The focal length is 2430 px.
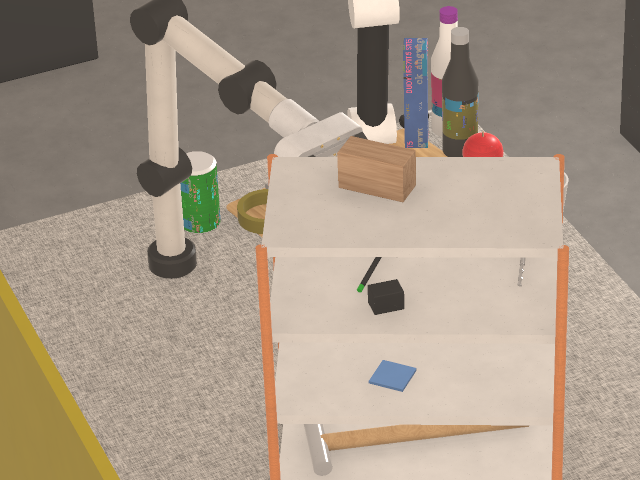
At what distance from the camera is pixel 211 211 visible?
3.898 metres

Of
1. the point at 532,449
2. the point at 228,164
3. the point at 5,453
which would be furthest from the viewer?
the point at 228,164

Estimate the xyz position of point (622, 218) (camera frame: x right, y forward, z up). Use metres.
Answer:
(0.635, 5.098, 0.045)

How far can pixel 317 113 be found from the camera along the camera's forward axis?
17.955 ft

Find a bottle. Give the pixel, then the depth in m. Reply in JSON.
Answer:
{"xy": [459, 96], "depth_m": 3.995}

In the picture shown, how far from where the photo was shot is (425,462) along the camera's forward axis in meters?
3.421

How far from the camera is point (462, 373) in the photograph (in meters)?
3.357

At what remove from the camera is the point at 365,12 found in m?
3.647

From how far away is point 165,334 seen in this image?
3.707m

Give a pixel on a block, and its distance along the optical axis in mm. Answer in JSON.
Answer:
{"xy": [386, 297], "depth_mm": 3228}

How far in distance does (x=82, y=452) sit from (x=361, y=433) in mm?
406

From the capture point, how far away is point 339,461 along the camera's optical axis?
11.252ft

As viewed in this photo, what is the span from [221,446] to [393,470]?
258mm

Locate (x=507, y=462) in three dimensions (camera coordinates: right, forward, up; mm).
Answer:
(264, 3415, -313)

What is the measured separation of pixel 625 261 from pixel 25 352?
1.817 metres

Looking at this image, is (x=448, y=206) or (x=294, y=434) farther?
(x=294, y=434)

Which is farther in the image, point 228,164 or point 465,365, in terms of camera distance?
point 228,164

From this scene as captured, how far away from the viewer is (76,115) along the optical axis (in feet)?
18.050

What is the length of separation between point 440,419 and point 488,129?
2174mm
